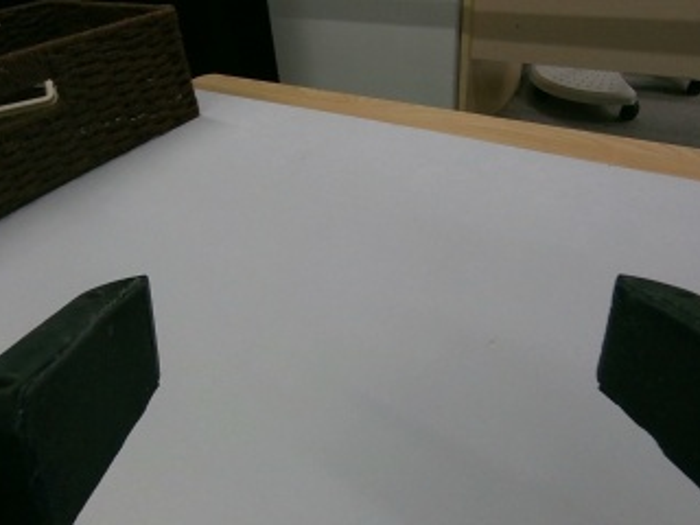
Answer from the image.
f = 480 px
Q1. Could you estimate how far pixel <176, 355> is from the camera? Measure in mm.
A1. 277 mm.

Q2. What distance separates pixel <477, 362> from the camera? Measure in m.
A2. 0.254 m.

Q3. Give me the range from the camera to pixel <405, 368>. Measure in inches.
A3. 10.1 in.

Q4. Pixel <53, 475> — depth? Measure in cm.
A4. 6.0 cm.

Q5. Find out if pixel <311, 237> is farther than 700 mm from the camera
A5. No.

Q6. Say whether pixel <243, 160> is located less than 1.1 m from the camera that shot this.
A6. Yes.

